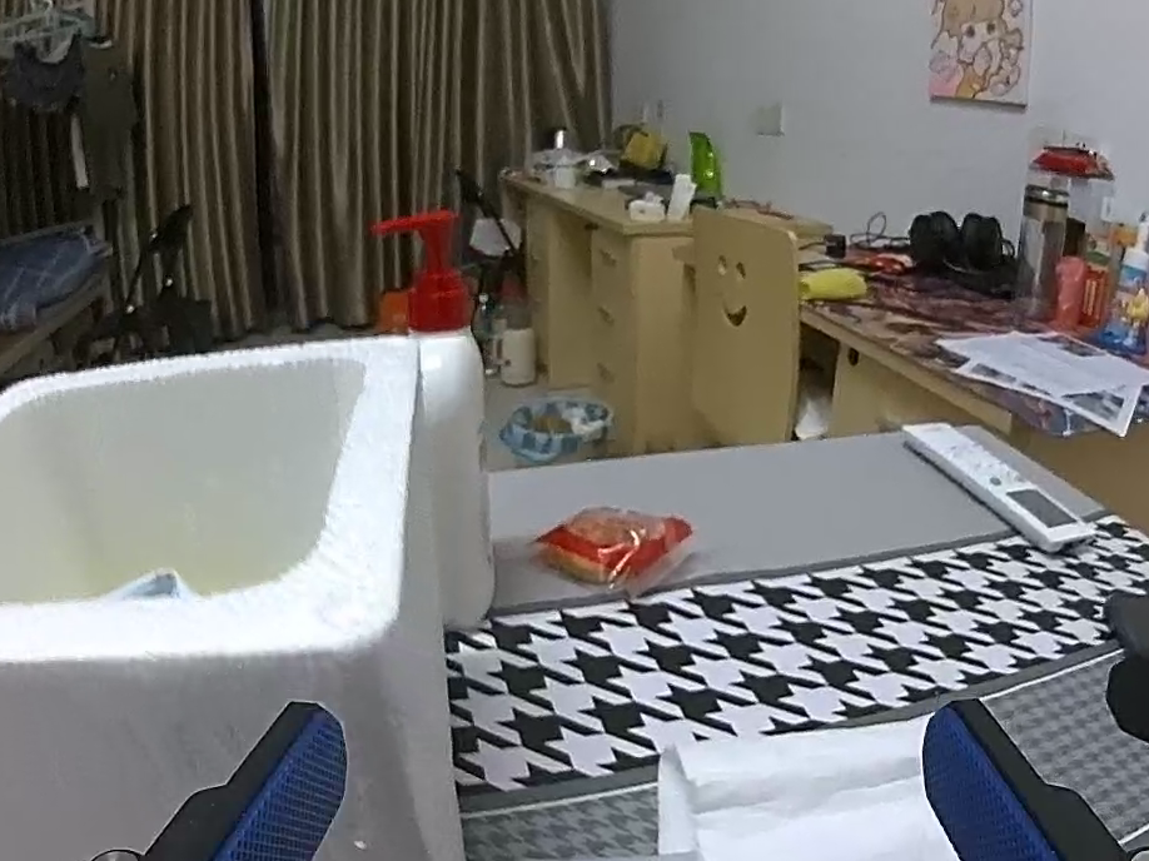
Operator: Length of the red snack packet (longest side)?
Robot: 7.7 centimetres
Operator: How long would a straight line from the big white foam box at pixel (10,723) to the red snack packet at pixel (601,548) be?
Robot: 32.1 centimetres
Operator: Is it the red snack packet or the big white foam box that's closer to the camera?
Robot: The big white foam box
